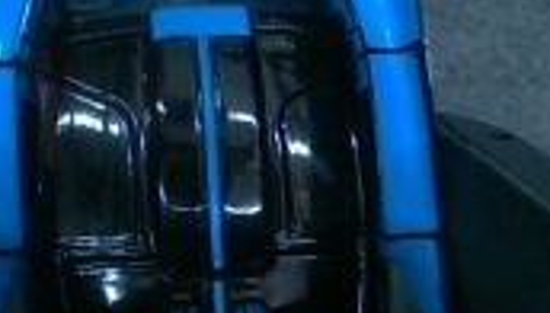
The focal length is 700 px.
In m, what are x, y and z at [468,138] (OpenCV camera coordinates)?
(0.023, -0.002, 0.091)

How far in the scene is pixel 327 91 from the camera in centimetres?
9.1

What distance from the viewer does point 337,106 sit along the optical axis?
3.57 inches

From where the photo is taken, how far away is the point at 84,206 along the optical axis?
3.27 inches

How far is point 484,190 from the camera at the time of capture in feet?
0.284

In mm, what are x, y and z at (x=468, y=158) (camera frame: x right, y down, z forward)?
(22, 0, 89)

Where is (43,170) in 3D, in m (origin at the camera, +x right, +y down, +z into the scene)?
(-0.029, 0.002, 0.083)

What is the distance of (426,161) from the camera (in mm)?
90

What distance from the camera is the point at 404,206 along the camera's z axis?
88mm

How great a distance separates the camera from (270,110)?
8.8 centimetres

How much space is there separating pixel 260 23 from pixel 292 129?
14 mm

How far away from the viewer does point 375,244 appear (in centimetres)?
8.7

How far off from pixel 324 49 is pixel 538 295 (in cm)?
3.7

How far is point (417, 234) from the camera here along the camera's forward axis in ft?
0.288

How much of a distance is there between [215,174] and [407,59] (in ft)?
0.092

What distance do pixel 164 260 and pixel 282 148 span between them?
2.0cm
